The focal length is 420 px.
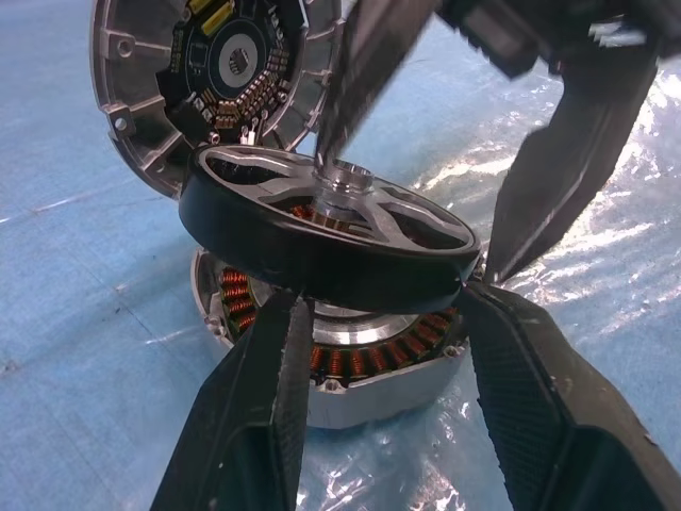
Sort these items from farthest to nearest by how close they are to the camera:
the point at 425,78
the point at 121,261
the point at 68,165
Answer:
the point at 425,78 → the point at 68,165 → the point at 121,261

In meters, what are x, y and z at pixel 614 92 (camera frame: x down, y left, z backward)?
(-0.043, -0.072, -0.107)

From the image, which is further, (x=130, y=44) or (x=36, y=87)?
(x=36, y=87)

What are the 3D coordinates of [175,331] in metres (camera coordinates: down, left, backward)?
(0.026, 0.057, -0.145)

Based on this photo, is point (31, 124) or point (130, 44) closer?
point (130, 44)

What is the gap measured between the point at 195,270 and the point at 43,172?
0.376ft

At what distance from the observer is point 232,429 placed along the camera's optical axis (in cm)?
6.1

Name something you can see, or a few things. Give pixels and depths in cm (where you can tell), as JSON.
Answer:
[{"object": "rotor", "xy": [331, 229]}, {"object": "housing", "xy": [351, 362], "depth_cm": 12.1}]

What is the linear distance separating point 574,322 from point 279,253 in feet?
0.465

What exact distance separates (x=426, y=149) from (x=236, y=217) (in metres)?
0.185

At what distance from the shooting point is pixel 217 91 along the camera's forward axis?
121 millimetres

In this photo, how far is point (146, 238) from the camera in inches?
6.82

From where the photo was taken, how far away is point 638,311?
0.579 feet

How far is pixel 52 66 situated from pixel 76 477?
0.262m

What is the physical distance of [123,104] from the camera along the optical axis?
100 millimetres

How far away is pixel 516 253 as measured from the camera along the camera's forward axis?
100mm

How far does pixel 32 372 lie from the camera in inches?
5.12

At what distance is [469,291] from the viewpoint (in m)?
0.098
